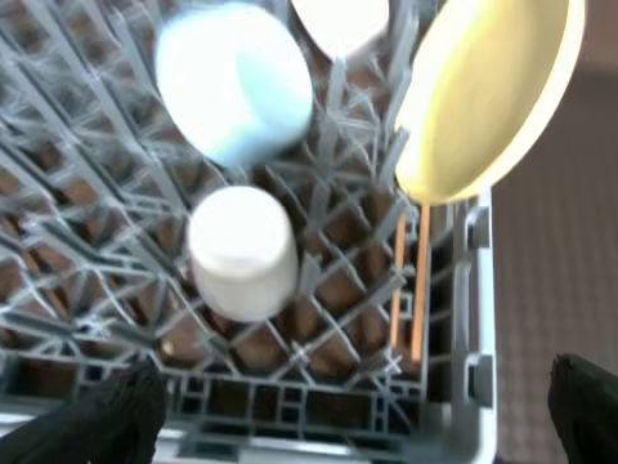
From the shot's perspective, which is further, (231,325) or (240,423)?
(231,325)

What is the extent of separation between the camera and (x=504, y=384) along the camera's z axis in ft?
1.061

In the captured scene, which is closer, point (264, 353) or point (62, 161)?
point (264, 353)

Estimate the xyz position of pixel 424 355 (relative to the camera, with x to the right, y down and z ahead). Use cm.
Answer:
(9.0, 9.5, 31.7)

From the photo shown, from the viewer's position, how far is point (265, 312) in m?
0.296

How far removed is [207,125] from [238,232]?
88 millimetres

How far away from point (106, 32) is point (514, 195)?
16.29 inches

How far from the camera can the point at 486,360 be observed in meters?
0.241

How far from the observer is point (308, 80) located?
1.089ft

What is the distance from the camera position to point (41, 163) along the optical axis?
369 mm

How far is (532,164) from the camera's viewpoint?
1.299ft

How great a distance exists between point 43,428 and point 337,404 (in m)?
0.273

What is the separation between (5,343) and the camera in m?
0.313

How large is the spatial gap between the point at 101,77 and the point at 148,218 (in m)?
0.107

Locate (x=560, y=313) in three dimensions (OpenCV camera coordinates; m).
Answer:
(0.222, 0.072, 0.347)

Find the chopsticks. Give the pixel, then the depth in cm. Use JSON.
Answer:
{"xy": [420, 290], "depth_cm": 32.9}

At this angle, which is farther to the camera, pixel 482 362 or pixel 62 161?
pixel 62 161

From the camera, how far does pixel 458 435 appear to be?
0.249 m
